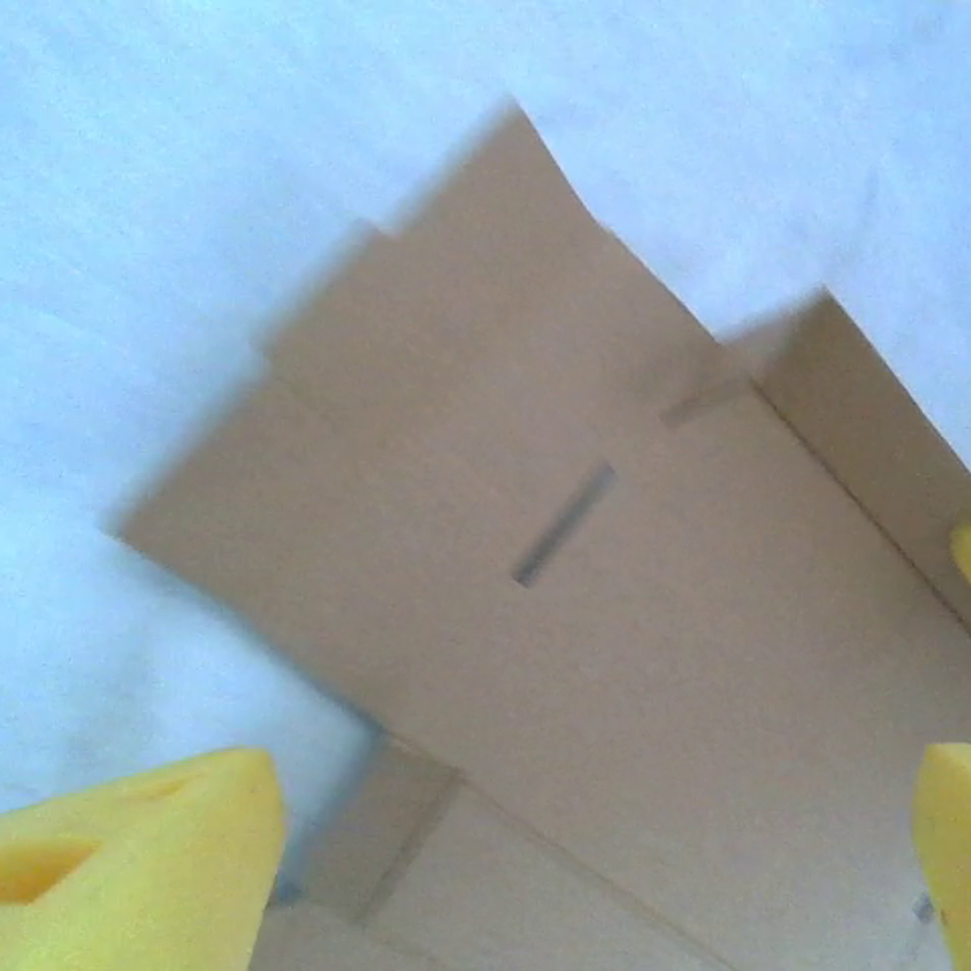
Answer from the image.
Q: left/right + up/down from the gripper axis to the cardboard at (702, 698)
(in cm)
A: Right: 3.3 cm, then down: 8.7 cm.
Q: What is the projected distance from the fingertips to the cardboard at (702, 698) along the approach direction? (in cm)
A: 11.6 cm.
